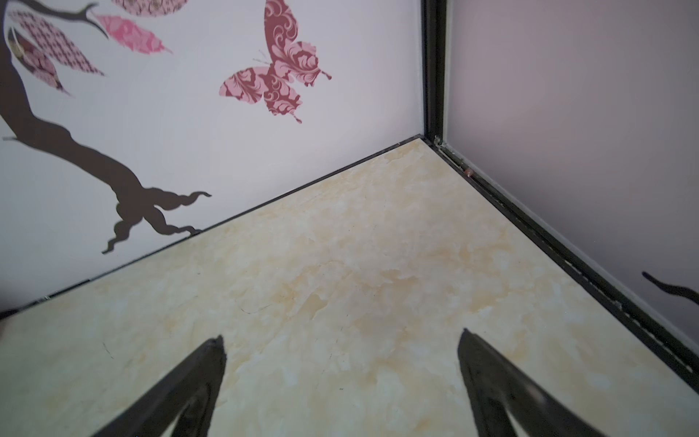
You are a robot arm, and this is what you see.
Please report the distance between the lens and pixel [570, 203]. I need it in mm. 315
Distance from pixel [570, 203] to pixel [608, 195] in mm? 44
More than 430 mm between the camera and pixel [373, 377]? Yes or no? No
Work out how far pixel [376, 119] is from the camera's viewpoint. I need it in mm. 519
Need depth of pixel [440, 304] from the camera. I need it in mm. 294
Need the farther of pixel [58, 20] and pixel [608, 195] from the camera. pixel [58, 20]
